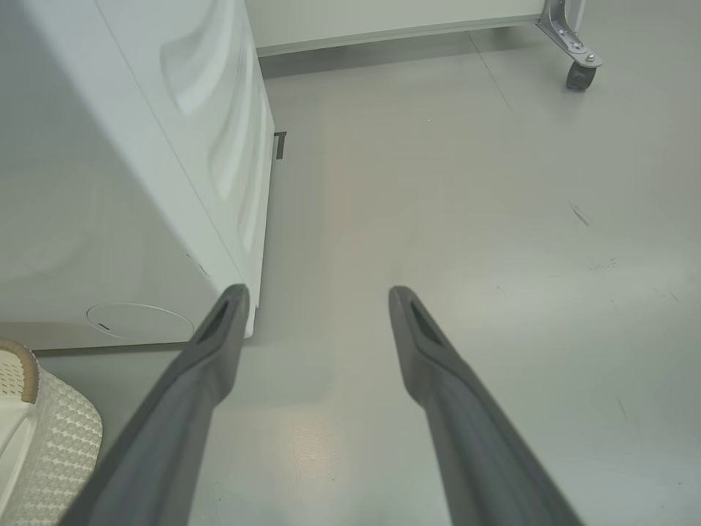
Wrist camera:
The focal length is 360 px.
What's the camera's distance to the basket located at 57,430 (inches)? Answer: 11.6
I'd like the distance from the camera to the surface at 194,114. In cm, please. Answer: 32.9
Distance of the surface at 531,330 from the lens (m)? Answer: 0.463
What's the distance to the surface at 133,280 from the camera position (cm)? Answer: 30.7
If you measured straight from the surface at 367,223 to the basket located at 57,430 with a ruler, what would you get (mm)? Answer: 469
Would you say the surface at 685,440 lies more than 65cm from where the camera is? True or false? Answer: False.
